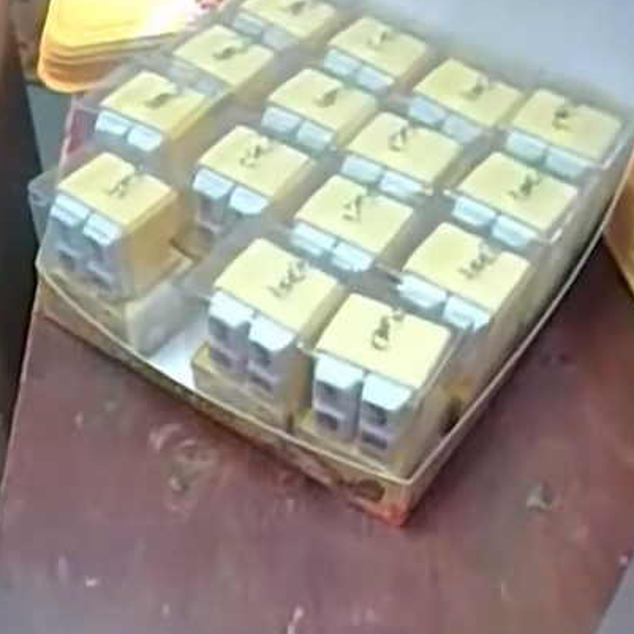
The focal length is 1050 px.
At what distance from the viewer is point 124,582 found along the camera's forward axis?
42.1 centimetres

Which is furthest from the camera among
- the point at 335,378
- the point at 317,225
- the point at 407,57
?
the point at 407,57

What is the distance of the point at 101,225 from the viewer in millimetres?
436

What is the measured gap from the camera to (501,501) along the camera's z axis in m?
0.445

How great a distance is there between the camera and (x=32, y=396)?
478mm

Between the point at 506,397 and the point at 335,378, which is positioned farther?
the point at 506,397

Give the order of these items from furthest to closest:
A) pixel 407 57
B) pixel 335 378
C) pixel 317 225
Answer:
pixel 407 57 > pixel 317 225 > pixel 335 378

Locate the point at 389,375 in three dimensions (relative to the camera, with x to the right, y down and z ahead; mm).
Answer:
(27, 22, 391)

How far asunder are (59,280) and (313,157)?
12.7 centimetres

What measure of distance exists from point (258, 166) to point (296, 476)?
134 mm

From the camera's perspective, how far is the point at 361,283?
0.413 m

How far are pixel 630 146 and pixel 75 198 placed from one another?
23.2 cm

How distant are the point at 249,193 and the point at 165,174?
38 millimetres

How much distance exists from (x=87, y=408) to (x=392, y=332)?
158 millimetres

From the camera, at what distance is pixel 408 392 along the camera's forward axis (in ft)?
1.276

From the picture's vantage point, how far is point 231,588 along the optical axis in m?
0.421

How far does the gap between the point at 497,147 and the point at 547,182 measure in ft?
0.091

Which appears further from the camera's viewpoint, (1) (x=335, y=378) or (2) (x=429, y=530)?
(2) (x=429, y=530)

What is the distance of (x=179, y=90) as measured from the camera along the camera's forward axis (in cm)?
47.3

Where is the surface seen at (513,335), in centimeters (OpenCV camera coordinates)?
(8.0, 0.8, 43.7)

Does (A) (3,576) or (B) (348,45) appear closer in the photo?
(A) (3,576)

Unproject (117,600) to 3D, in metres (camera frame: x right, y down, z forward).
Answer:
(-0.080, 0.114, 0.416)

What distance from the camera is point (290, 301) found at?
0.408 meters
